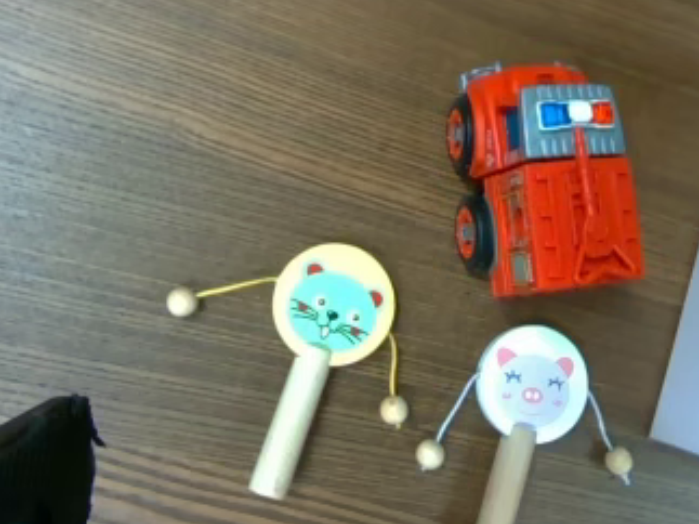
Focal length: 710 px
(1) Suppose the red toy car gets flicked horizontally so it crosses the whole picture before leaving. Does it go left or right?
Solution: left
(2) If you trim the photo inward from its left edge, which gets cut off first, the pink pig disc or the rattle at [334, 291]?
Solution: the rattle
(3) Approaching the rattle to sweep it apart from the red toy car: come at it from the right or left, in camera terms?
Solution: right
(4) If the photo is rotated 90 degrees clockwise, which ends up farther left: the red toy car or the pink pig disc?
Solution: the pink pig disc
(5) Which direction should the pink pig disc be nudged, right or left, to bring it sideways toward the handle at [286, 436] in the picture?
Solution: left
